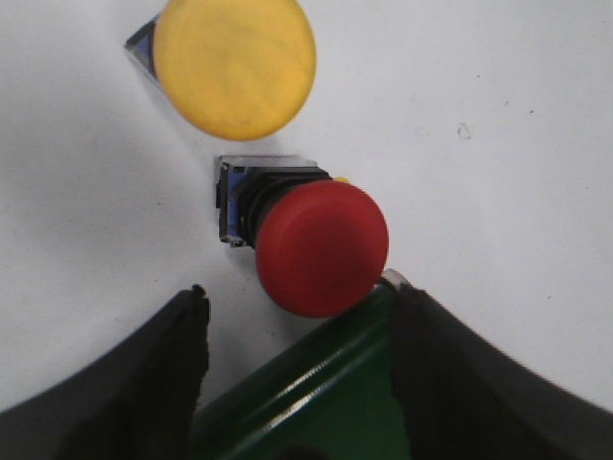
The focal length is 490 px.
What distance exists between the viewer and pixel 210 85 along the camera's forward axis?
112 mm

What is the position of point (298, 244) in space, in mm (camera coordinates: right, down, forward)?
(-2, 4, 130)

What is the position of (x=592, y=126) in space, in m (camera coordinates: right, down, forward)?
(0.151, -0.055, 0.263)

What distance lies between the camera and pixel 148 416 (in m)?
0.085

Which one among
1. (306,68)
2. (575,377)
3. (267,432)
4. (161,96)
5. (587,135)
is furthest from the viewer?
(575,377)

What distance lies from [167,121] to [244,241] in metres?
0.056

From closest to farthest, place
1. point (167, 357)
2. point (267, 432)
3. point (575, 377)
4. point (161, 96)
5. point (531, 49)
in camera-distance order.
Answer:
point (167, 357) → point (267, 432) → point (161, 96) → point (531, 49) → point (575, 377)

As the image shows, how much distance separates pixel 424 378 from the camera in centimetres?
10.2

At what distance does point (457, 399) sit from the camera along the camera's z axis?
8.7 cm

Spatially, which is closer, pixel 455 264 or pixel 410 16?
pixel 410 16

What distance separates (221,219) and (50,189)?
0.196ft

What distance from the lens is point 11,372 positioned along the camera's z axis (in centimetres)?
18.5

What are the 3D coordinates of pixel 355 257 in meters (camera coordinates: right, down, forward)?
(0.014, 0.008, 0.138)

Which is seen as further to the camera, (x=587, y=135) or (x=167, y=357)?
(x=587, y=135)

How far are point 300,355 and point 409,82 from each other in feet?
0.417

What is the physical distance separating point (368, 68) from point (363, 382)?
12.5cm

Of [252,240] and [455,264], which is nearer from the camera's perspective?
[252,240]

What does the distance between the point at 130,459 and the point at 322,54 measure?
0.533 ft

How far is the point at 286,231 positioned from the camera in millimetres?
129

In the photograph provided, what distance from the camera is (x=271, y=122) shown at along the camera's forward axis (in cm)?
12.0

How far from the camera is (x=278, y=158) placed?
200 millimetres

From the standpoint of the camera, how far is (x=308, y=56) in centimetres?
11.9

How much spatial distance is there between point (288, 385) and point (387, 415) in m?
0.036
